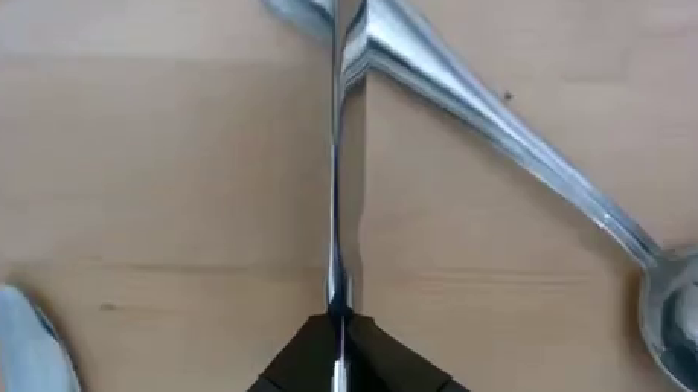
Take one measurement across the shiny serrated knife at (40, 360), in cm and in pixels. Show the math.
True span: about 1.7 cm
Opposite edges: (2, 370), (67, 354)
Span in the image = sqrt((67 - 2)^2 + (370 - 354)^2) = 67 px
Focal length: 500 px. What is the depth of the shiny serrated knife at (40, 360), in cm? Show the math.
Distance from the camera = focal length * true span / span in the image = 500 * 1.7 / 67 = 12.7 cm
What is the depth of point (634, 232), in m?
0.13
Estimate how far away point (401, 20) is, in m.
0.11
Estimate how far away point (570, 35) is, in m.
0.11
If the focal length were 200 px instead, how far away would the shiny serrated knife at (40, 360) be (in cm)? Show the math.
Distance from the camera = focal length * true span / span in the image = 200 * 1.7 / 67 = 5.1 cm
